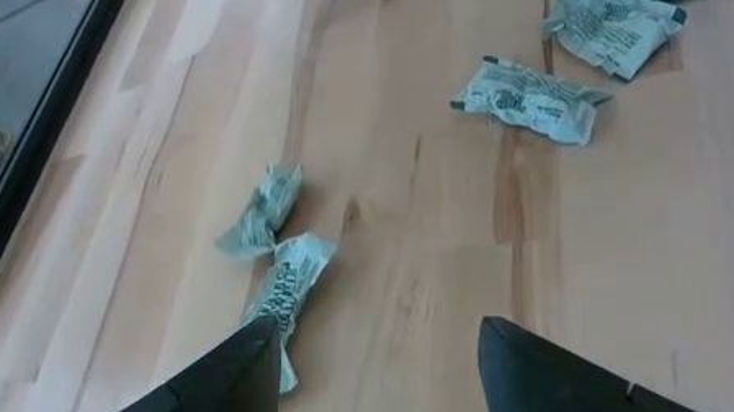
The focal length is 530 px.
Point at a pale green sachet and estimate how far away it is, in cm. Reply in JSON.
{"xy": [537, 102], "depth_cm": 19.9}
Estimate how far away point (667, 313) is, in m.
0.15
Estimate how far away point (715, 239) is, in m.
0.16
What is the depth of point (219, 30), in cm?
36.3
